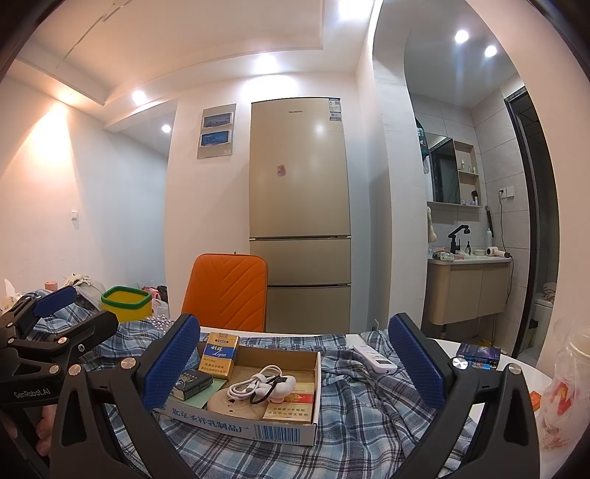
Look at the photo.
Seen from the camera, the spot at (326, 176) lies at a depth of 112 cm.
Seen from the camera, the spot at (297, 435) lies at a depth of 18 cm.
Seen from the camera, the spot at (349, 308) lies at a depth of 114 cm.
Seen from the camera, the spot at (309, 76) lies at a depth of 158 cm.
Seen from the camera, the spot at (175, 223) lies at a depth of 171 cm.
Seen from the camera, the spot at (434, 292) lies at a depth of 122 cm.
